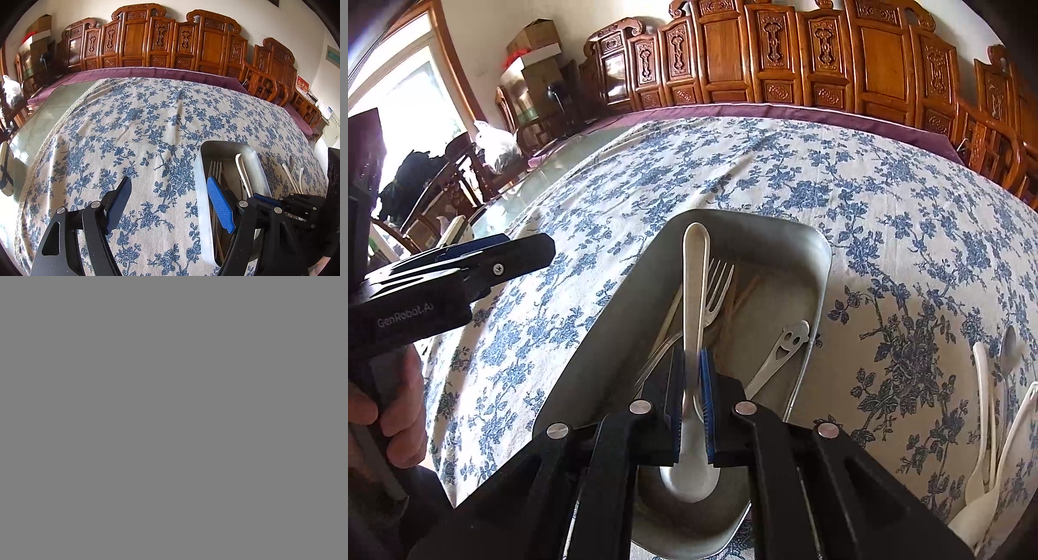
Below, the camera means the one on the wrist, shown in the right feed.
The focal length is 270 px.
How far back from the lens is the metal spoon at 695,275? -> Approximately 5.6 inches.
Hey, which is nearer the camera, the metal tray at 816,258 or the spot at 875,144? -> The metal tray at 816,258.
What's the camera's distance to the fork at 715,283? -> Approximately 8.4 inches.
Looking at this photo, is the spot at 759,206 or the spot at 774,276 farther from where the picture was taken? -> The spot at 759,206.
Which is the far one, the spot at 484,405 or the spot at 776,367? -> The spot at 484,405.
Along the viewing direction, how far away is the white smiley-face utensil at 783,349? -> Approximately 6.7 inches.
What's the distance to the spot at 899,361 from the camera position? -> Approximately 5.6 inches.
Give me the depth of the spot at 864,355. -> Approximately 6.0 inches.
